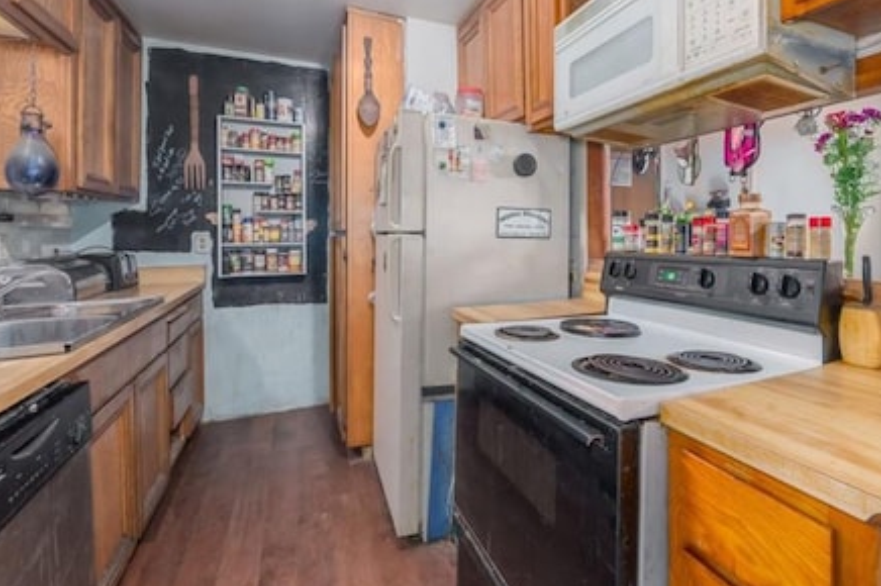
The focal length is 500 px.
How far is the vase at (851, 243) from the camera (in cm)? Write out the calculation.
Edges: (854, 208), (853, 279)
Actual size ≈ 17.3 cm
Apparent size = √((854 − 853)² + (279 − 208)²) = 71 px
Depth = focal length × actual size / apparent size = 500 × 17.3 / 71 = 121.8 cm
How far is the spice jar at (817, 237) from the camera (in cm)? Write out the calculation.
Edges: (820, 215), (819, 259)
Actual size ≈ 10.7 cm
Apparent size = √((820 − 819)² + (259 − 215)²) = 44 px
Depth = focal length × actual size / apparent size = 500 × 10.7 / 44 = 121.6 cm
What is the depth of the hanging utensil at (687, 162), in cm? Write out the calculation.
Edges: (685, 140), (692, 186)
Actual size ≈ 16.5 cm
Apparent size = √((692 − 685)² + (186 − 140)²) = 47 px
Depth = focal length × actual size / apparent size = 500 × 16.5 / 47 = 175.5 cm
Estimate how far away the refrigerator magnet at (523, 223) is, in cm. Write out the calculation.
Edges: (495, 222), (552, 224)
Actual size ≈ 23.8 cm
Apparent size = √((552 − 495)² + (224 − 222)²) = 57 px
Depth = focal length × actual size / apparent size = 500 × 23.8 / 57 = 208.8 cm
